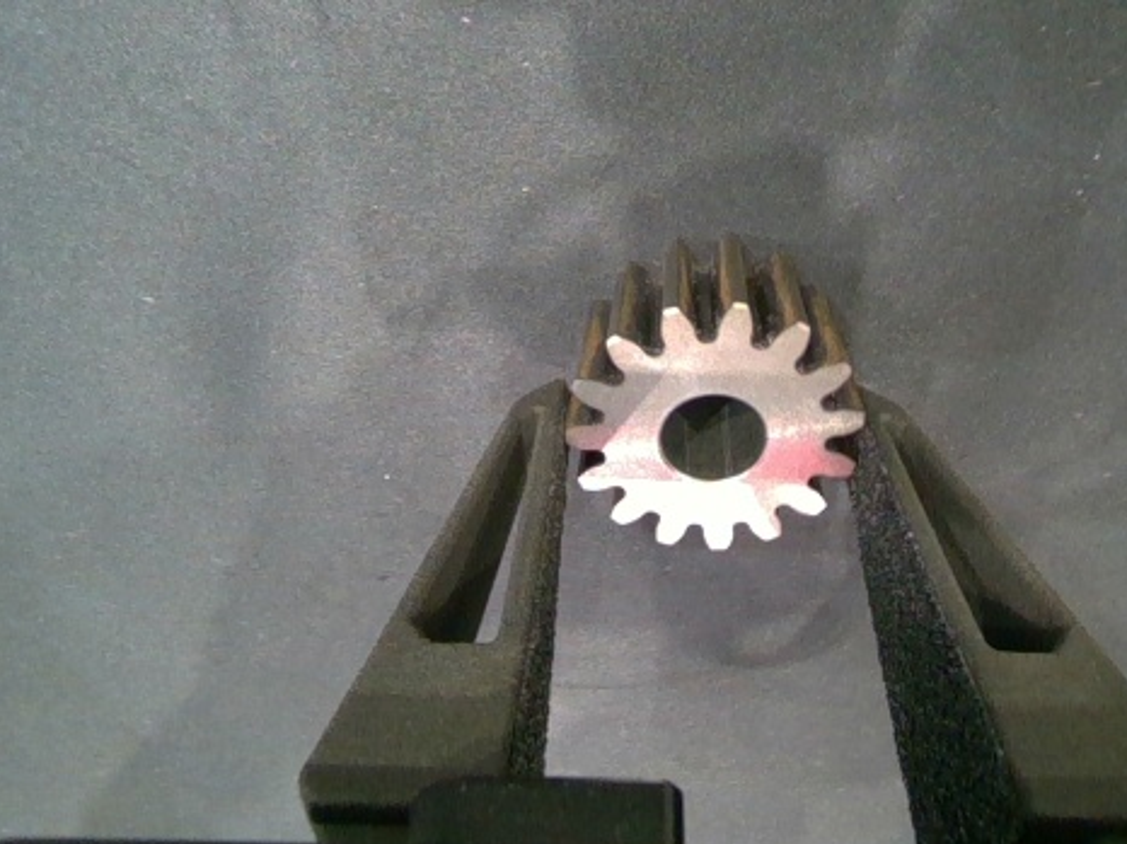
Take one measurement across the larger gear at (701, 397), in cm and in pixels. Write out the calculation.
Physical span ≈ 4.0 cm
Edges: (566, 435), (846, 357)
Apparent span = √((846 − 566)² + (435 − 357)²) = 291 px
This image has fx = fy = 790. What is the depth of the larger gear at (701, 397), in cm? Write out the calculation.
Depth = focal length × physical span ÷ apparent span = 790 × 4.0 ÷ 291 = 10.9 cm
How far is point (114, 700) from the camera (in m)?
0.19
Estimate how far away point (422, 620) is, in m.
0.08
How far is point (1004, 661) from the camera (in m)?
0.07
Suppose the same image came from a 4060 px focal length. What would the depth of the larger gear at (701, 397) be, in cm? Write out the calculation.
Depth = focal length × physical span ÷ apparent span = 4060 × 4.0 ÷ 291 = 55.8 cm
